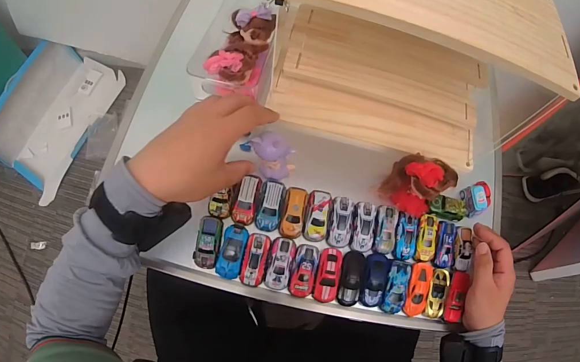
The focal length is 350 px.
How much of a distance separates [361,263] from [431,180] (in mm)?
136

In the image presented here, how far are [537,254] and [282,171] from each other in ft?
4.343

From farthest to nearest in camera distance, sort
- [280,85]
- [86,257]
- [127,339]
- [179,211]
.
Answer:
[127,339]
[280,85]
[179,211]
[86,257]

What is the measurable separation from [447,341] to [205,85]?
0.469 m

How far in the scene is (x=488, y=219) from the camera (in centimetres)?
47.7

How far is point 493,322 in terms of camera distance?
14.78 inches

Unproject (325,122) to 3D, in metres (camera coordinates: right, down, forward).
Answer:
(0.050, -0.082, 0.491)

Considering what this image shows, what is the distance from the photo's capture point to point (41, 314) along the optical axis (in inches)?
10.72

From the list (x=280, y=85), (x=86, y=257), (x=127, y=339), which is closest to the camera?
(x=86, y=257)

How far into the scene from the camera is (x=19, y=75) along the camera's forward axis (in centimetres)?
101.0

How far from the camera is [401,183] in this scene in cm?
45.6

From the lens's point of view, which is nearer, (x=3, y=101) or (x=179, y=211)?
(x=179, y=211)

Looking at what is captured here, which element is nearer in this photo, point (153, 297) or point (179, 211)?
point (179, 211)

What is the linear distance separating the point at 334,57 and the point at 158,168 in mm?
298

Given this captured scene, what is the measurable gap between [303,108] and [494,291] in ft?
1.185

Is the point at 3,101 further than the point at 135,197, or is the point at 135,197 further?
the point at 3,101

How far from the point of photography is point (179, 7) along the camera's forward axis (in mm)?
541

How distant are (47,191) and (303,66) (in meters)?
1.094

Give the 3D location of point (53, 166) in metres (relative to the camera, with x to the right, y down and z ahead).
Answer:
(-0.874, -0.044, 1.097)

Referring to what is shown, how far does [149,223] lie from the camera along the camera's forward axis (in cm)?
32.7

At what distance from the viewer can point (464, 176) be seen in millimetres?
489

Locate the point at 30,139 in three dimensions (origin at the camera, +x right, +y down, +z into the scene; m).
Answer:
(-1.023, -0.152, 1.113)

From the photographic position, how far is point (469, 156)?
0.492 m
